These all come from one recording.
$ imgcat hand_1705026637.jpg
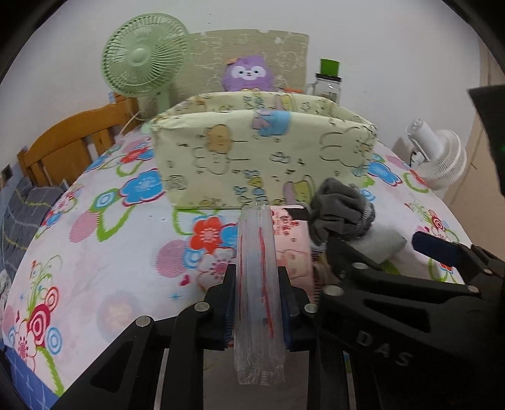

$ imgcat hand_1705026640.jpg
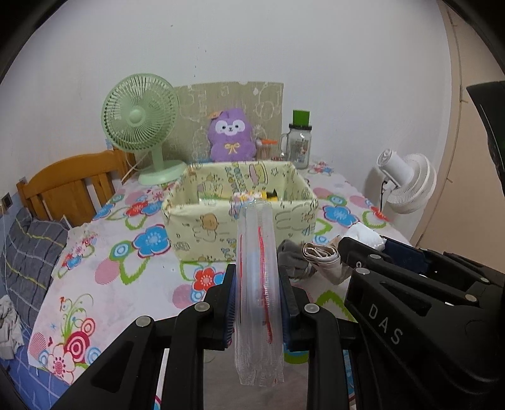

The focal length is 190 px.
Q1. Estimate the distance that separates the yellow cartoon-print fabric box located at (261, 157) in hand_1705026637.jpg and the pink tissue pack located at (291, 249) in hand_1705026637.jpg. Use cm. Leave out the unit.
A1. 7.5

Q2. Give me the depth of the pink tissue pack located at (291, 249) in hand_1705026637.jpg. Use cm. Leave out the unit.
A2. 14.2

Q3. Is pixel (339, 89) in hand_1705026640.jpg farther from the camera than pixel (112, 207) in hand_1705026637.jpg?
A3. yes

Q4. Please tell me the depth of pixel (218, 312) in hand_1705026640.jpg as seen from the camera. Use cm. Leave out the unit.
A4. 7.3

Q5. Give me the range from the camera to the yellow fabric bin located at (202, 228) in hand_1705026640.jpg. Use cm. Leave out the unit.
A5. 23.1

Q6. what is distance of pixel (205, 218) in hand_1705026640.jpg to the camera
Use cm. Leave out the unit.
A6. 22.1

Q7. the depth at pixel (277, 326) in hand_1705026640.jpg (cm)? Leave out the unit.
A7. 7.9

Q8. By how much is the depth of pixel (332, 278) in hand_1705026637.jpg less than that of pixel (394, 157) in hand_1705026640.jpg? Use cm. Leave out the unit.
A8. 44.3

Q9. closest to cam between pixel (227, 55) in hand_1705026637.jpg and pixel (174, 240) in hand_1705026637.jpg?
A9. pixel (174, 240) in hand_1705026637.jpg

